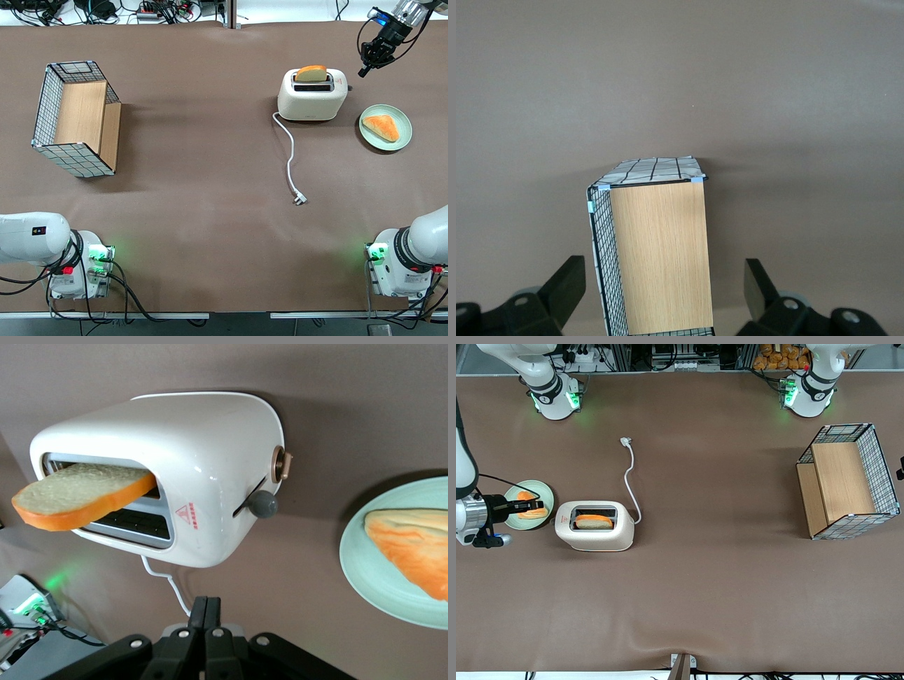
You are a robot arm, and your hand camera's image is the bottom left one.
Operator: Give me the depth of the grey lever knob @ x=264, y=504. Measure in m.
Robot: Roughly 0.209 metres.
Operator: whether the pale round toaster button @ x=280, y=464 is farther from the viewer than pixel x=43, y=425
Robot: No.
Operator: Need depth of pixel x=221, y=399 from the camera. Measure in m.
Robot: Roughly 0.273 metres.
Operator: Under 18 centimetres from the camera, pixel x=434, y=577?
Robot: No.
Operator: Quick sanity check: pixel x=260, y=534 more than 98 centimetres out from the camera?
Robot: No.
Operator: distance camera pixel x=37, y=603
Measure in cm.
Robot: Roughly 91.7 centimetres.
